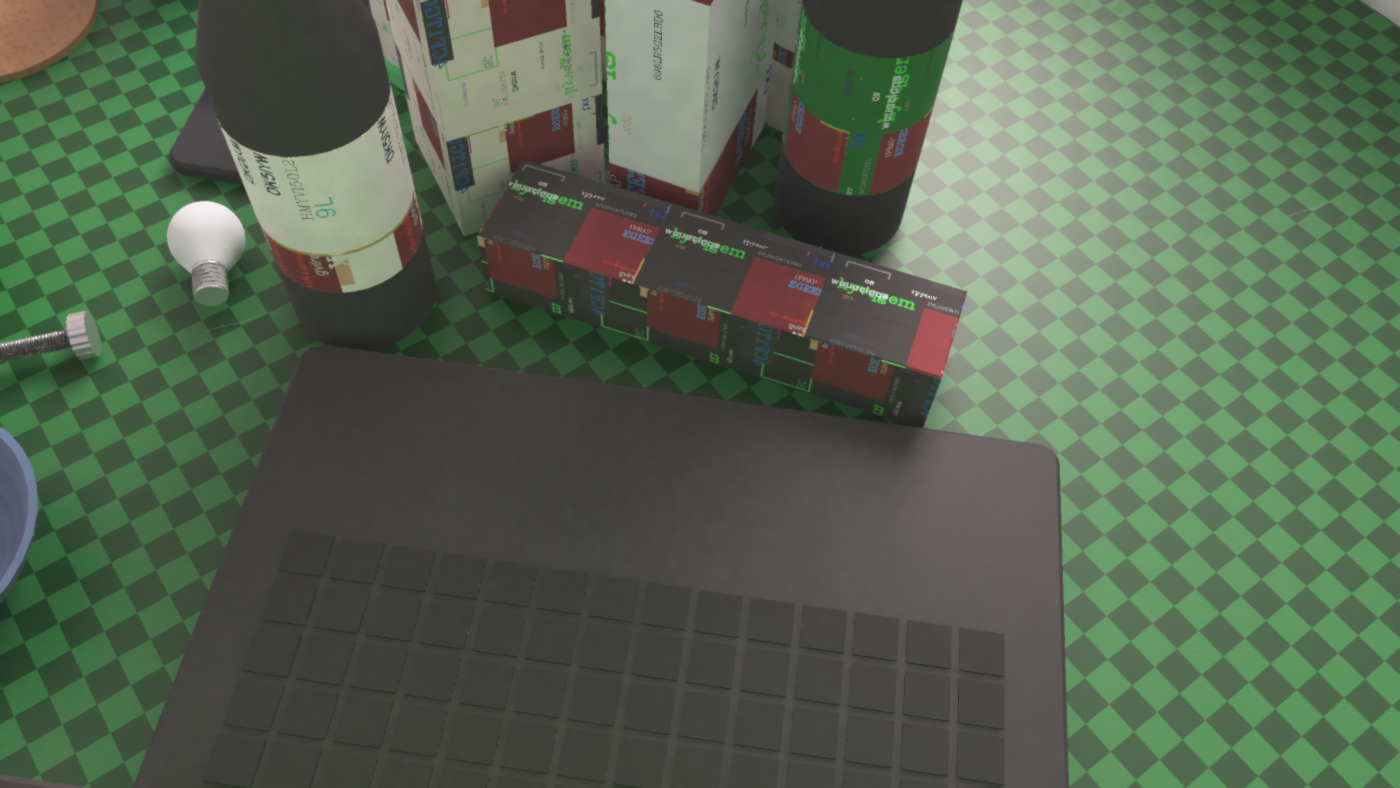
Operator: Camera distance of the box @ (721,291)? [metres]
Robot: Somewhere near 0.481 m.
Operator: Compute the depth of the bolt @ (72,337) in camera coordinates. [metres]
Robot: I'd estimate 0.482 m.
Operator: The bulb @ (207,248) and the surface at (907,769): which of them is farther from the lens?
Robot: The bulb @ (207,248) is deeper.
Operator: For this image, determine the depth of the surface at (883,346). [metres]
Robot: The surface at (883,346) sits about 0.470 m away.
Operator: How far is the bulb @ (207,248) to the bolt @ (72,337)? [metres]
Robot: Around 0.063 m, point to point.
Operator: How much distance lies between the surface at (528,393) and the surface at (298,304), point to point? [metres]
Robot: Looks like 0.101 m.
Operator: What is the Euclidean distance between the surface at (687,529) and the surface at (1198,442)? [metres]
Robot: It's about 0.217 m.
